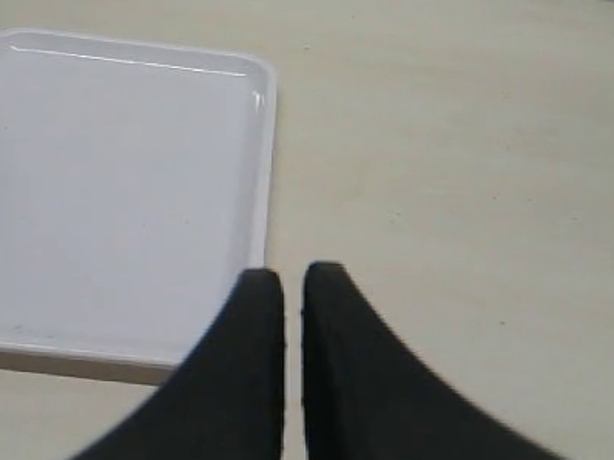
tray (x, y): x=62, y=190
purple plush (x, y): purple plush not found
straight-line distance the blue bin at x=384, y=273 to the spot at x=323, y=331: not in the image
